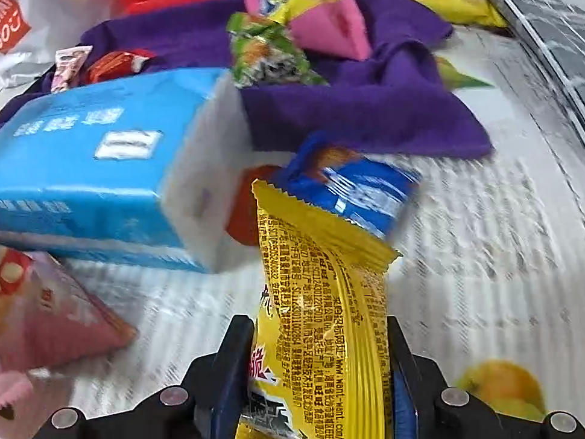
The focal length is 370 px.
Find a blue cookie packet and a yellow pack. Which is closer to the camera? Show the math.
Blue cookie packet: pixel (335, 179), depth ~ 16.7 cm
Yellow pack: pixel (318, 413), depth ~ 8.1 cm
Comparison: 8.1 < 16.7
Closer: yellow pack
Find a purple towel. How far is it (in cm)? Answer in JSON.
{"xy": [389, 102], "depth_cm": 17.5}
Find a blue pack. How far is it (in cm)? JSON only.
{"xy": [117, 171], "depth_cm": 12.1}
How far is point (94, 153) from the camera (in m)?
0.127
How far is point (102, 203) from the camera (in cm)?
11.9
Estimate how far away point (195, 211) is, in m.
0.139
